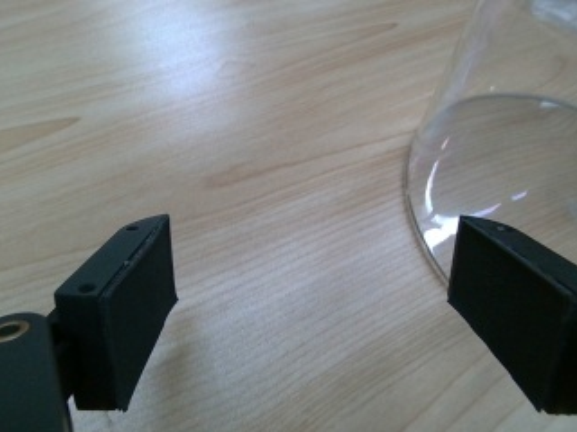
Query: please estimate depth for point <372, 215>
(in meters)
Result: The depth is 0.152 meters.
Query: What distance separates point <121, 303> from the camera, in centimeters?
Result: Looks like 6.9 centimeters.
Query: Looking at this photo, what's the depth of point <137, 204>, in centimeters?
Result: 14.3 centimeters or so.
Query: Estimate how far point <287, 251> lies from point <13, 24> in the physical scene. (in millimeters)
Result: It comes to 179 millimeters.
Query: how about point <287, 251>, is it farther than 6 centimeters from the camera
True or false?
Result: True.
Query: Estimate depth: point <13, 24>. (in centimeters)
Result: Point <13, 24> sits about 18.8 centimeters away.
